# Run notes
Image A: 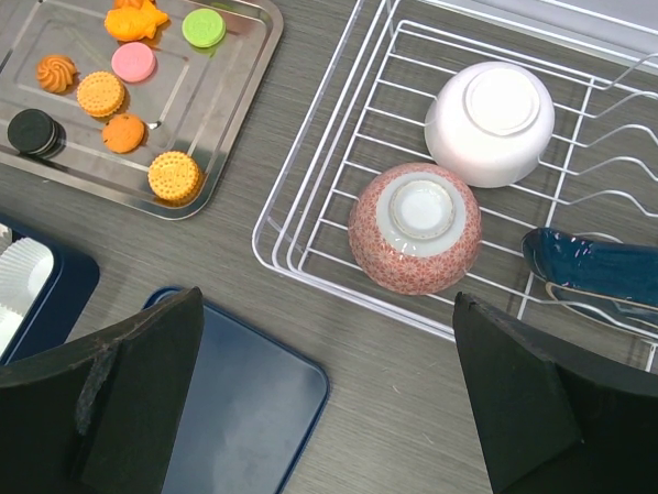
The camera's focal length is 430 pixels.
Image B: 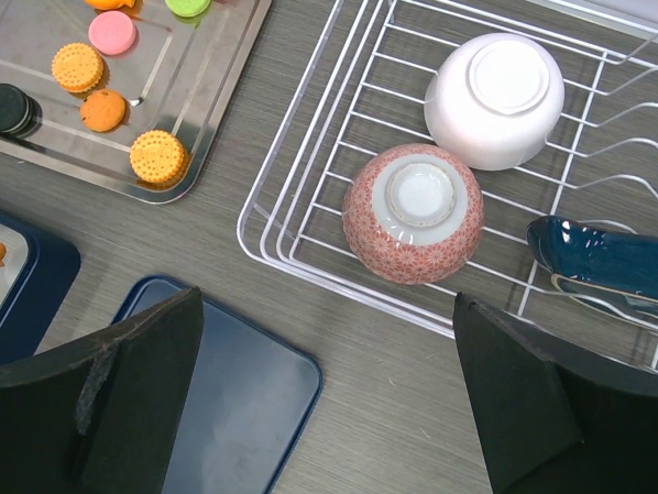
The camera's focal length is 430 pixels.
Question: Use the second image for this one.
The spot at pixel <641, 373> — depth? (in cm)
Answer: about 7.8 cm

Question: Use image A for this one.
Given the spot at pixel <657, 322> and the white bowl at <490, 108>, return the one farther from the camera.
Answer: the white bowl at <490, 108>

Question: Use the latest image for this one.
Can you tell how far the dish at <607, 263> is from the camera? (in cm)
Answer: about 24.6 cm

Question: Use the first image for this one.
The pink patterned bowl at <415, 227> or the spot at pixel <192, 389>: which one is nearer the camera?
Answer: the pink patterned bowl at <415, 227>

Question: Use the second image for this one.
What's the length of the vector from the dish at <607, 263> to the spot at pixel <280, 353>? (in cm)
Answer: about 24.6 cm

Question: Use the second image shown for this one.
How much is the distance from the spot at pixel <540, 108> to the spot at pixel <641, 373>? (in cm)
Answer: about 28.9 cm

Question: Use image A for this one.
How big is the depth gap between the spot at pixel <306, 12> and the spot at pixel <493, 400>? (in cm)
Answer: about 35.1 cm

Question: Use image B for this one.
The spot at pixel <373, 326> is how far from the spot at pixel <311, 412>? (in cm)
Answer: about 8.6 cm

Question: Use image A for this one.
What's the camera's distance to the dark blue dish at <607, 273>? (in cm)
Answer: about 26.3 cm

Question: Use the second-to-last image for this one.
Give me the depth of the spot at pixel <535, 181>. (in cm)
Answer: about 40.0 cm

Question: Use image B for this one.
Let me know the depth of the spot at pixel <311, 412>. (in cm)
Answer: about 35.2 cm

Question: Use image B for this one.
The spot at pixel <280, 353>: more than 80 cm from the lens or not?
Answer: no

